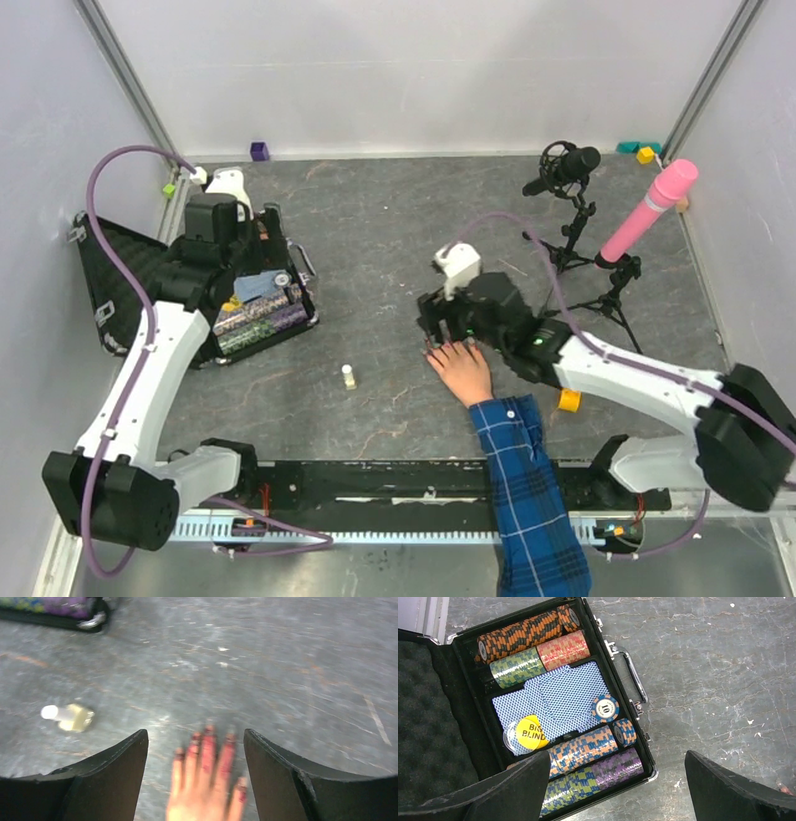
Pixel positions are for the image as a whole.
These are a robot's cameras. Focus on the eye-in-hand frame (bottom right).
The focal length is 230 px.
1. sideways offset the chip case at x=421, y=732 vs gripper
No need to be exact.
In the left-right direction, the chip case at x=421, y=732 is displaced from the claw by 23 centimeters left.
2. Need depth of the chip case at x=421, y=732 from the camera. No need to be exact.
The chip case at x=421, y=732 lies at roughly 27 centimeters from the camera.
